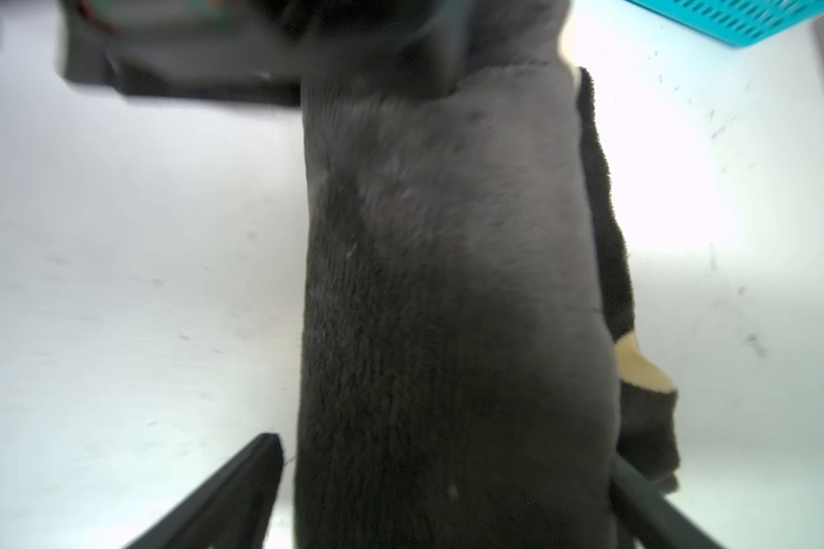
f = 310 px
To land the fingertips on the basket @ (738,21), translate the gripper 28 cm to the right, 15 cm up and 27 cm forward.
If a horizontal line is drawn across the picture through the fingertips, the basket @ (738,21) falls above it.
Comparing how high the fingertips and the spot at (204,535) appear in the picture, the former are higher.
